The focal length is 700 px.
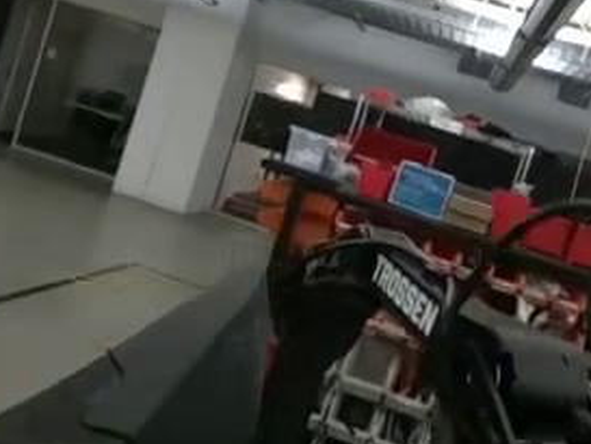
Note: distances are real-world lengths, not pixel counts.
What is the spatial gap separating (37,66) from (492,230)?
5282 mm

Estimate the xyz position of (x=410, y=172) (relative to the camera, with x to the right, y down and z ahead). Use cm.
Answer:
(38.3, -16.6, 226.9)

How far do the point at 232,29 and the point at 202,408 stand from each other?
631.9cm

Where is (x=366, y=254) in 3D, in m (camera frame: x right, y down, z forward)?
(0.055, 0.024, 0.524)

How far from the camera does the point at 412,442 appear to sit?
2261mm

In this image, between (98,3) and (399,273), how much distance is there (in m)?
6.290

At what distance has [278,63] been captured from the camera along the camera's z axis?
6023mm

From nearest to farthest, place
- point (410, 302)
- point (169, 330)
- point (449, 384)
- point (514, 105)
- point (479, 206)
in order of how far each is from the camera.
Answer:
point (169, 330) → point (449, 384) → point (410, 302) → point (479, 206) → point (514, 105)

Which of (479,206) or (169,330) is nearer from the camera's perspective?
(169,330)

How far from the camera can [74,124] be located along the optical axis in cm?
633.8

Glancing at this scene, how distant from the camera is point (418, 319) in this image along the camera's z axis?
440 mm

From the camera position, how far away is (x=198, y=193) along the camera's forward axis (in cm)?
612.2

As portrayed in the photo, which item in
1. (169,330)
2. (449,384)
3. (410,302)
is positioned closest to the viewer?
(169,330)

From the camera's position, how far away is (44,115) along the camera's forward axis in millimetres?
6356

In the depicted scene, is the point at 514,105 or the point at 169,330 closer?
the point at 169,330

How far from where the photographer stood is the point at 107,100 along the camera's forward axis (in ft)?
20.653

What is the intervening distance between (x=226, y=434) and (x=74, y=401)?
23 millimetres

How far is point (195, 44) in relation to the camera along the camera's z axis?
6176 millimetres

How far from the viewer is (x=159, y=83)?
20.381 feet

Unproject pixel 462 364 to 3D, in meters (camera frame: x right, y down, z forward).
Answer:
(0.089, 0.075, 0.367)

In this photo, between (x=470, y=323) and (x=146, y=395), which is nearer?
(x=146, y=395)

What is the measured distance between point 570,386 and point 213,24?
242.18 inches

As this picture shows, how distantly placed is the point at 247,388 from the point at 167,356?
2.0 cm
